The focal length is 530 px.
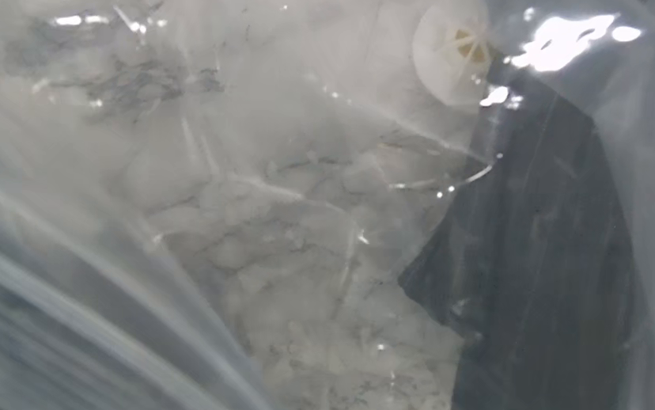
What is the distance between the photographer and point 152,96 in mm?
253

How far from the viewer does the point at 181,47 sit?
0.256 metres

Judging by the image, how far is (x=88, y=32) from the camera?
26.5cm

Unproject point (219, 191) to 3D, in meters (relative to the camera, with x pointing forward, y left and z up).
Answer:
(0.237, 0.048, 0.006)

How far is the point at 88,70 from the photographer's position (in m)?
0.260

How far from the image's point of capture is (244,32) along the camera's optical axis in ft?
0.830

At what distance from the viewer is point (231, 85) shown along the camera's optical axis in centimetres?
24.8

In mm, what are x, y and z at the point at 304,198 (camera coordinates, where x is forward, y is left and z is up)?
(230, 10, 3)

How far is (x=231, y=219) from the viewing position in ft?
0.769

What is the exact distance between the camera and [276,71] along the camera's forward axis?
0.245 m

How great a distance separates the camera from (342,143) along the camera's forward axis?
0.756 feet
